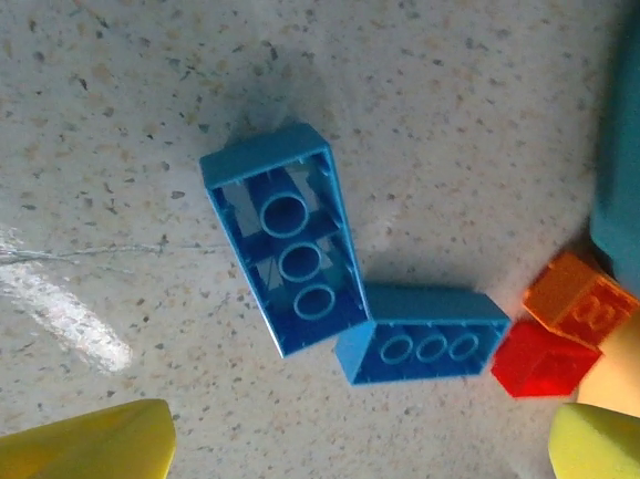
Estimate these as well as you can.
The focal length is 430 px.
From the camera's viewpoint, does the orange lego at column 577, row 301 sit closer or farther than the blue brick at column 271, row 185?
farther
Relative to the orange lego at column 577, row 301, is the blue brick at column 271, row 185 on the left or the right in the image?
left
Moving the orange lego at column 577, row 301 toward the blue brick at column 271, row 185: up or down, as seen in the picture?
up
